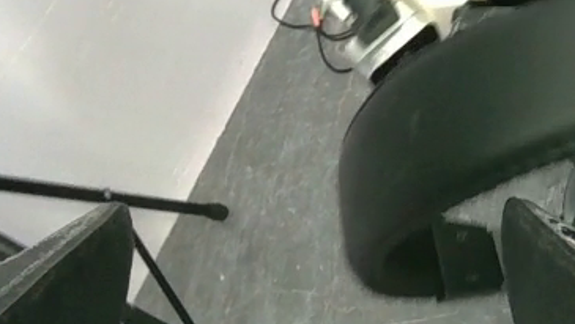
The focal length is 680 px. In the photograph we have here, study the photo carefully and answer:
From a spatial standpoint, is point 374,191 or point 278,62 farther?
point 278,62

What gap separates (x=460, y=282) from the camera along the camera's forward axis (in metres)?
0.230

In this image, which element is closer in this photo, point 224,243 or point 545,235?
point 545,235

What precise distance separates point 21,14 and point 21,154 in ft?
0.465

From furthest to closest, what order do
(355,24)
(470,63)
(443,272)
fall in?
(355,24) > (443,272) > (470,63)

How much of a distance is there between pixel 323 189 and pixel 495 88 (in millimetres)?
508

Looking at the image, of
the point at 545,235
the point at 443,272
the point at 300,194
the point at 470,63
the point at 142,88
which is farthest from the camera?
the point at 142,88

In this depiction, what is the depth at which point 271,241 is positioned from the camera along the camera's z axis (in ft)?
2.134

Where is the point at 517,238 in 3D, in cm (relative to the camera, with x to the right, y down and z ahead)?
(4.6, 1.5, 13.5)

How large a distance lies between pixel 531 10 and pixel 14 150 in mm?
644

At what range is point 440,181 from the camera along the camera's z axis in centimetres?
14.1

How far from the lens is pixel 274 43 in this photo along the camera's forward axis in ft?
2.829

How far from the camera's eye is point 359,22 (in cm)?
31.0

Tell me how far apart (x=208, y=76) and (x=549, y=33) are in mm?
729

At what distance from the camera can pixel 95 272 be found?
0.127m

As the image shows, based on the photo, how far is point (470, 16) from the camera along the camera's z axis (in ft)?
0.877

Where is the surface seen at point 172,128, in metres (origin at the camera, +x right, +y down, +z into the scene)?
(-0.134, -0.040, 0.809)

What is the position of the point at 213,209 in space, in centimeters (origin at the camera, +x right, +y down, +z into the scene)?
(-7.4, 4.9, 70.6)

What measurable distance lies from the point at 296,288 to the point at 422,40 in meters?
0.330

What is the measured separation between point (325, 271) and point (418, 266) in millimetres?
371

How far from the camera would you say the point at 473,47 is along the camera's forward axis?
0.142m

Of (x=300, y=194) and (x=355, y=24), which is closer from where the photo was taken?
(x=355, y=24)

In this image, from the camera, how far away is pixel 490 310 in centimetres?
45.9
